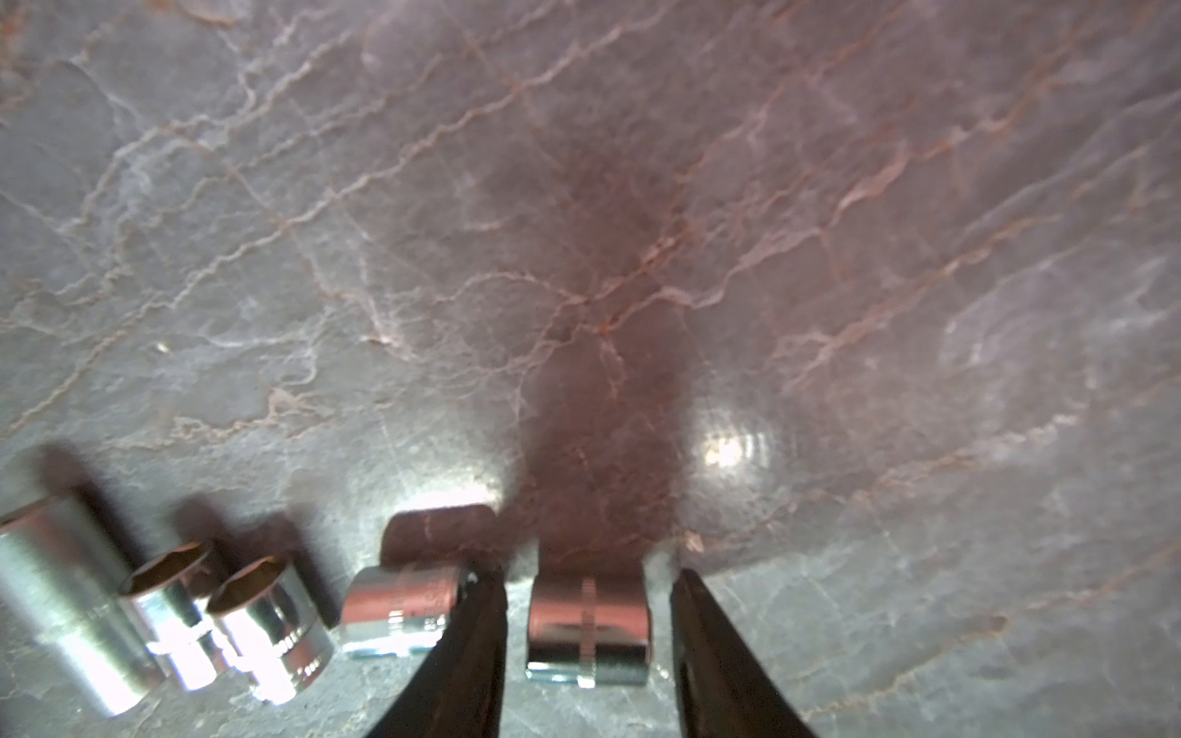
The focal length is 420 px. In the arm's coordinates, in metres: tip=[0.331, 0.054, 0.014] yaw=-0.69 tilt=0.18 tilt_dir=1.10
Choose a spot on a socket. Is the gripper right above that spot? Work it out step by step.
Socket: at (586, 628)
Spot straight below the gripper: (585, 600)
Error right in the picture ≈ 0.000 m
Error up in the picture ≈ 0.003 m
Picture right, in the arm's axes = (cos(yaw), sin(yaw)) = (cos(-0.69), sin(-0.69)) = (0.771, -0.637)
Picture up, in the arm's axes = (-sin(yaw), cos(yaw)) = (0.637, 0.771)
Move = error right · picture right + error up · picture up = 0.000 · (0.771, -0.637) + 0.003 · (0.637, 0.771) = (0.002, 0.002) m
Target = tip + move = (0.331, 0.054) + (0.002, 0.002) = (0.333, 0.056) m
Distance to move = √(0.002² + 0.002²) = 0.003 m
Lined up (within 0.02 m)? 0.003 < 0.02, so yes
